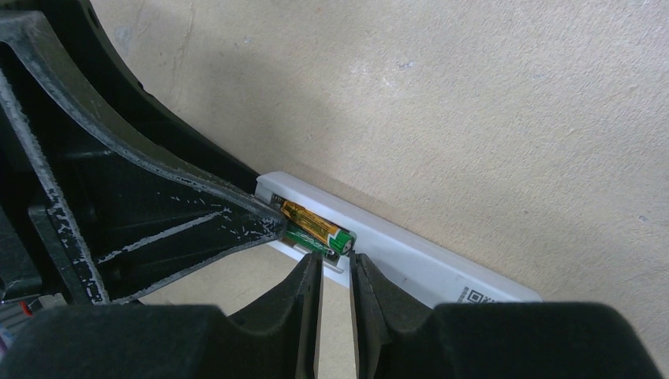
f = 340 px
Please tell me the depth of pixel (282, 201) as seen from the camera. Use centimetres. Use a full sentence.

The depth of pixel (282, 201) is 18 cm.

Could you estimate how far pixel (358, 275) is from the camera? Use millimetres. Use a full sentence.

The distance from the camera to pixel (358, 275) is 121 mm.

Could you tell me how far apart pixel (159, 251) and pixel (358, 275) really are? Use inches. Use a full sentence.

The distance from pixel (159, 251) to pixel (358, 275) is 3 in.

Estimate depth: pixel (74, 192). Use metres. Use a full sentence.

Along the camera's viewing axis, pixel (74, 192) is 0.11 m out.

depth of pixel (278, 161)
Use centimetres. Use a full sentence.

The depth of pixel (278, 161) is 20 cm.

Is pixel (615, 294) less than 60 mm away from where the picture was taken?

nope

